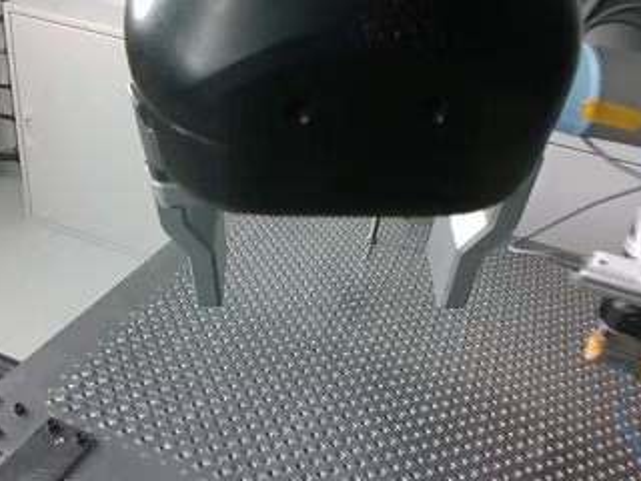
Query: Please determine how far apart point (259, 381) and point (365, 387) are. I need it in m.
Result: 0.116 m
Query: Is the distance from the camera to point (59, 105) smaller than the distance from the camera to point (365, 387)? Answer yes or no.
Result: no
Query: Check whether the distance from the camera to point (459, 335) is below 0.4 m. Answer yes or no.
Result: no
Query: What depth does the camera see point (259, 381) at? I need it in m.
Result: 0.639 m
